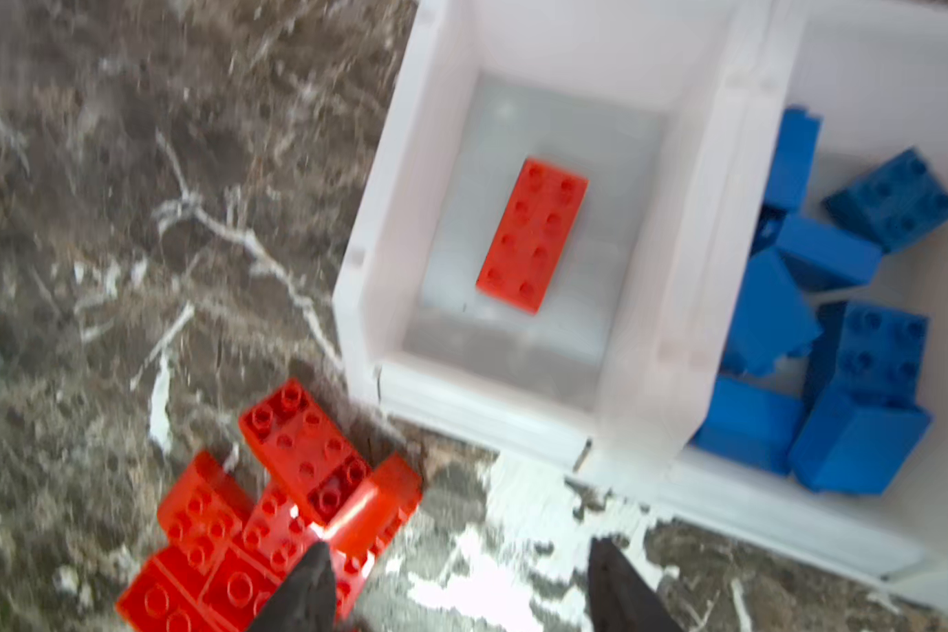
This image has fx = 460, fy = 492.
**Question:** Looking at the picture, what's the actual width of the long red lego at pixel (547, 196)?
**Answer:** around 3.1cm

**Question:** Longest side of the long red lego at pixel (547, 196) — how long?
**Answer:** around 6.3cm

